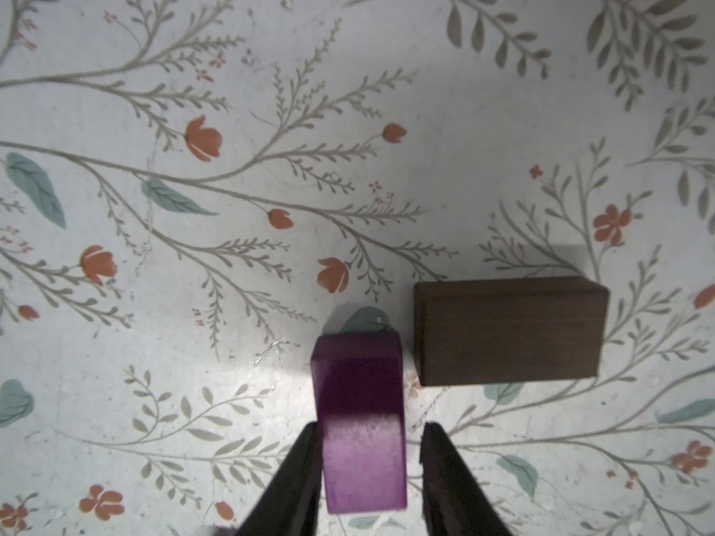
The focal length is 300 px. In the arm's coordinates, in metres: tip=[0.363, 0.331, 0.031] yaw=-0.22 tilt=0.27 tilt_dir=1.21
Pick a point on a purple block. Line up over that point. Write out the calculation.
Purple block: pixel (353, 376)
Going straight down, the gripper lands at: (378, 425)
Error right in the image ≈ -0.008 m
Error up in the image ≈ 0.018 m
Image right, in the arm's axes = (cos(yaw), sin(yaw)) = (cos(-0.22), sin(-0.22)) = (0.976, -0.218)
Image up, in the arm's axes = (-sin(yaw), cos(yaw)) = (0.218, 0.976)
Move = error right × image right + error up × image up = -0.008 × (0.976, -0.218) + 0.018 × (0.218, 0.976) = (-0.004, 0.019) m
Goal = tip + move = (0.363, 0.331) + (-0.004, 0.019) = (0.359, 0.350) m
Distance to move = √((-0.004)² + 0.019²) = 0.019 m
Lined up before the move (within 0.02 m)? 0.019 < 0.02, so yes
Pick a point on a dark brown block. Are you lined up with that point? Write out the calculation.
Dark brown block: pixel (509, 329)
Going straight down, the gripper lands at: (378, 425)
Error right in the image ≈ 0.041 m
Error up in the image ≈ 0.032 m
Image right, in the arm's axes = (cos(yaw), sin(yaw)) = (cos(-0.22), sin(-0.22)) = (0.976, -0.218)
Image up, in the arm's axes = (-sin(yaw), cos(yaw)) = (0.218, 0.976)
Move = error right × image right + error up × image up = 0.041 × (0.976, -0.218) + 0.032 × (0.218, 0.976) = (0.047, 0.022) m
Goal = tip + move = (0.363, 0.331) + (0.047, 0.022) = (0.410, 0.353) m
Distance to move = √(0.047² + 0.022²) = 0.052 m
Lined up (within 0.02 m)? 0.052 ≥ 0.02, so no
